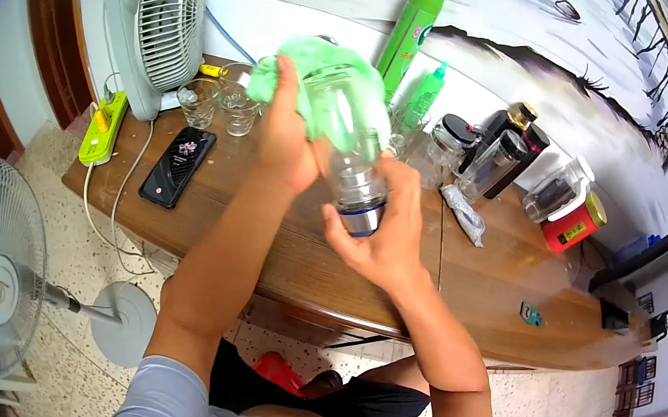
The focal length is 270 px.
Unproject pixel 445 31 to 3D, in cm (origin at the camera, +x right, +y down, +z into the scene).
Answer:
(22.3, -36.5, 42.6)

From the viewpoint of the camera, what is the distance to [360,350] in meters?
1.111

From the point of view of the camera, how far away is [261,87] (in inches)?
10.50

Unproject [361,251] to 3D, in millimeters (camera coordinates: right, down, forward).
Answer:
(29, 47, 285)

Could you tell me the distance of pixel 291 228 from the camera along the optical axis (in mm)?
410

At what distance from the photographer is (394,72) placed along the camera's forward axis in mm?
490

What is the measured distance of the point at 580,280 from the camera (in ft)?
1.859

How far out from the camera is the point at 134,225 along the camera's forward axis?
1.092 ft

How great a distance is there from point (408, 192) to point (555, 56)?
513 mm

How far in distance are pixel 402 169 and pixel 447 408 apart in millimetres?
337

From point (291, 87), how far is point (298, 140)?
0.055 metres

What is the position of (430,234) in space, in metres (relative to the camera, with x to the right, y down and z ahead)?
(0.181, 0.050, 0.482)

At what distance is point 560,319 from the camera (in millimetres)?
457

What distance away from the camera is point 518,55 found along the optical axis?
1.311ft

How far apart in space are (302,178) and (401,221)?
4.52 inches

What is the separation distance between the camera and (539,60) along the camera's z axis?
38.4 cm

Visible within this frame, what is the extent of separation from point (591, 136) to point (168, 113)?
3.501 ft
